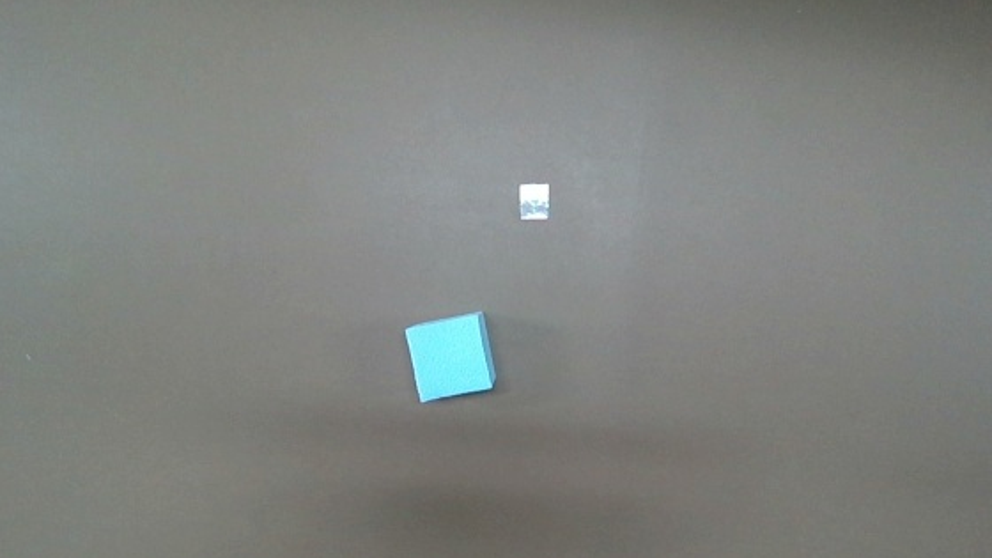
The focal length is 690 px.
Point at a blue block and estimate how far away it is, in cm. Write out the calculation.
Pixel: (450, 353)
Endpoints: (413, 364), (490, 349)
Apparent span = √((490 - 413)² + (364 - 349)²) = 78 px
Actual span ≈ 6.2 cm
Distance = focal length × actual span / apparent span = 690 × 6.2 / 78 = 54.8 cm
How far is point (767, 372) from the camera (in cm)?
59.4
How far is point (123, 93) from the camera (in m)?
0.59
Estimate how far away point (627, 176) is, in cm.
58.0
